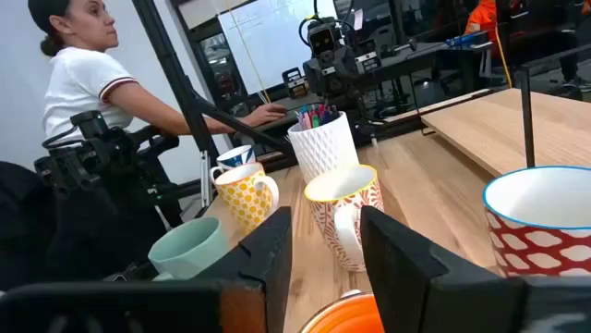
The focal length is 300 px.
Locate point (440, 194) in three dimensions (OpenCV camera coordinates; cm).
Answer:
(20.6, 3.9, 44.2)

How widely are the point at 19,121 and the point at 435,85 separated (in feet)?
12.521

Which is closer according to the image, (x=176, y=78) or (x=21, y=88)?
(x=176, y=78)

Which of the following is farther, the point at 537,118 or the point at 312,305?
the point at 537,118

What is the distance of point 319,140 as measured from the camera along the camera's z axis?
54.9 centimetres

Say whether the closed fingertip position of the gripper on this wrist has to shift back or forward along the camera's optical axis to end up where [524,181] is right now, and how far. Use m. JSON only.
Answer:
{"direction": "forward", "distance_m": 0.128}

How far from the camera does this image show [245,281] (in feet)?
0.186

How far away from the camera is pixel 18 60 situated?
6.796 feet

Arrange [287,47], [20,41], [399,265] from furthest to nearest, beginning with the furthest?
[287,47] → [20,41] → [399,265]

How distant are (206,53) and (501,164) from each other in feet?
11.629

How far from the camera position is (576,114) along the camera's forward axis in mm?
429

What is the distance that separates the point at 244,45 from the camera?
3161mm

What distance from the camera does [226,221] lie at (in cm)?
60.4

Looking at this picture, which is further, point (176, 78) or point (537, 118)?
point (176, 78)

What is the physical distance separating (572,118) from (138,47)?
2.931m

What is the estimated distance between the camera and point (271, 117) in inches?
42.08

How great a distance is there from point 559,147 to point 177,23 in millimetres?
3752

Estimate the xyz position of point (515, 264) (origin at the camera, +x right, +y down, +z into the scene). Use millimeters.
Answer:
(151, 67, 209)

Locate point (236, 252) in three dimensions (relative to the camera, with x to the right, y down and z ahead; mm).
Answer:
(-15, 20, 70)

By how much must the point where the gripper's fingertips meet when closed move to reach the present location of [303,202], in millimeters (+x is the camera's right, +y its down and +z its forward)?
(-7, 46, 461)

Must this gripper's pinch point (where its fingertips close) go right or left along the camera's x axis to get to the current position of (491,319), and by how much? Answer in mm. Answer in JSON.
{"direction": "right", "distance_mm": 18}

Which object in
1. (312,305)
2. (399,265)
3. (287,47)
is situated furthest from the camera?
(287,47)

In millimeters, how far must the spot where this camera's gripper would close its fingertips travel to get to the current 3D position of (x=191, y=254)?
261

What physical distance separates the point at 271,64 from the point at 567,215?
318.0 centimetres

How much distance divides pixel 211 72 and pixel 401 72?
2.938m

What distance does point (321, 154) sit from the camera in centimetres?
55.9

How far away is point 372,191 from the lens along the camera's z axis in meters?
0.316
